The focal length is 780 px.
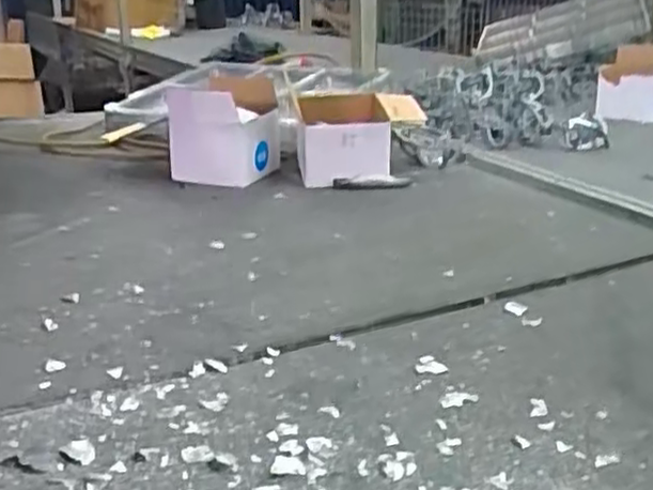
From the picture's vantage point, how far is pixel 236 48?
2.40 m

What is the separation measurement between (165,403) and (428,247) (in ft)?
1.32

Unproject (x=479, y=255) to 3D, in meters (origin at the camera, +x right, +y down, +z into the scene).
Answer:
(0.167, 0.011, 0.857)

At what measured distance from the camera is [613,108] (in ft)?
5.39

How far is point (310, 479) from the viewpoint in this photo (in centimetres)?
51.6

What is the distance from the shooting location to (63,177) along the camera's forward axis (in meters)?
1.20

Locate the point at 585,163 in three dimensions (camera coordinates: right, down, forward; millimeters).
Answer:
(444, -140, 1348)

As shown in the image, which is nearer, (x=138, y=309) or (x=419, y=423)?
(x=419, y=423)

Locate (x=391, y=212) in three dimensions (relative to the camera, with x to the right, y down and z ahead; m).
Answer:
(0.086, -0.043, 1.033)

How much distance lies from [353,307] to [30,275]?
339mm

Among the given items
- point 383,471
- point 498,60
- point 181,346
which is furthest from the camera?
point 498,60

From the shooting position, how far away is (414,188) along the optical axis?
1115 mm

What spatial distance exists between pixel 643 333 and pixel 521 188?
0.41 m

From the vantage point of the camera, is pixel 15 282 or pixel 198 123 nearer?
pixel 15 282

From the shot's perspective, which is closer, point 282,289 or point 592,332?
point 592,332

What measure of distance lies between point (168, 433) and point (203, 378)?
76 mm

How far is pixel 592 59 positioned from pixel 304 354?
5.186 feet

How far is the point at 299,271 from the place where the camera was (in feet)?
2.75

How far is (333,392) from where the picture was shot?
62.1 cm

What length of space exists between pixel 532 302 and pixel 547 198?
31.3 cm

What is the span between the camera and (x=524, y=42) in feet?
6.68

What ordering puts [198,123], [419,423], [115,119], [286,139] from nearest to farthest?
1. [419,423]
2. [198,123]
3. [286,139]
4. [115,119]

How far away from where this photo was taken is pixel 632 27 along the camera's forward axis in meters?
1.89
